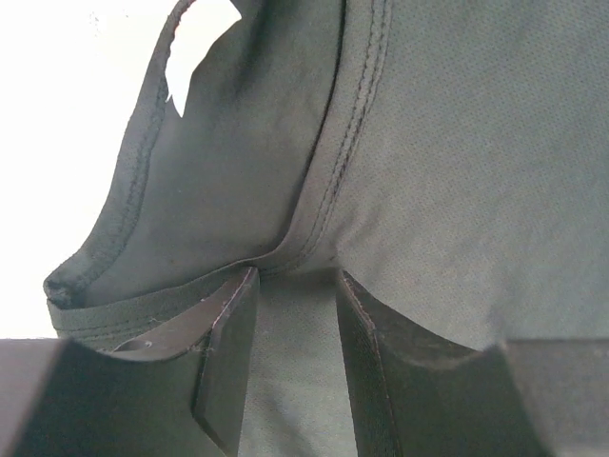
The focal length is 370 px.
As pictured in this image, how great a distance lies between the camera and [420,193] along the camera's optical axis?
0.14m

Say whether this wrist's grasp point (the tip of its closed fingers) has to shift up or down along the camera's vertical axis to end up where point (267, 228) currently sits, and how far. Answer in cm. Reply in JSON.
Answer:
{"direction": "up", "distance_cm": 1.9}

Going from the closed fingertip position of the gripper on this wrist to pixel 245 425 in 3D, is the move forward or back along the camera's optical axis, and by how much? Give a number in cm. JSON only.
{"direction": "forward", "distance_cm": 4.7}

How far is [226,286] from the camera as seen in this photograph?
12.2 centimetres

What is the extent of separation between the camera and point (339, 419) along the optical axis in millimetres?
196

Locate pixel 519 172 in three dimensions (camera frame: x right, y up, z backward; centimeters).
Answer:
(8.4, 2.2, -14.0)

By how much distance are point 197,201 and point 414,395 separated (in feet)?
0.35

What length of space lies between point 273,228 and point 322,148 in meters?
0.04

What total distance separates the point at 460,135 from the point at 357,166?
3.8cm

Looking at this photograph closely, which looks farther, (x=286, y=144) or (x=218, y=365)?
(x=286, y=144)

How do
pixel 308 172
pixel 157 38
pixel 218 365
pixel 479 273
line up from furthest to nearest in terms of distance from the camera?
pixel 479 273 → pixel 308 172 → pixel 157 38 → pixel 218 365

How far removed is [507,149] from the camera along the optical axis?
0.14 metres

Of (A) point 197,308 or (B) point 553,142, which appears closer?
(A) point 197,308

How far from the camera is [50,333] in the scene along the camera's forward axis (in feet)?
0.53

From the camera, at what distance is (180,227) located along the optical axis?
0.466 ft

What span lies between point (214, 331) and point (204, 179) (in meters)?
0.07

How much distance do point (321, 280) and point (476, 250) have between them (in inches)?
2.55

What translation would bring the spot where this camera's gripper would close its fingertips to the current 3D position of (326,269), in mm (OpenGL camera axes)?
(14, 2, -5)

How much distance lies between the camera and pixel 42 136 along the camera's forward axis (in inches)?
4.96

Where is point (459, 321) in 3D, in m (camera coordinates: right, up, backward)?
(0.074, -0.041, -0.168)

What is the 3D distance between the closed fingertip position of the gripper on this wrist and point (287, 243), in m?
0.01

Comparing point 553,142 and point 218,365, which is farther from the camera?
point 553,142

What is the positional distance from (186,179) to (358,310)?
0.08m

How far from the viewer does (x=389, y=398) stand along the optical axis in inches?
2.46

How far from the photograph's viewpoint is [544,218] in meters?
0.15

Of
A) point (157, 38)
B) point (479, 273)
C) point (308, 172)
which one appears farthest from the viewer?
point (479, 273)

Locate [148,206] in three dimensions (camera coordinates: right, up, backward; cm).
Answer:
(-5.5, 1.0, -13.9)
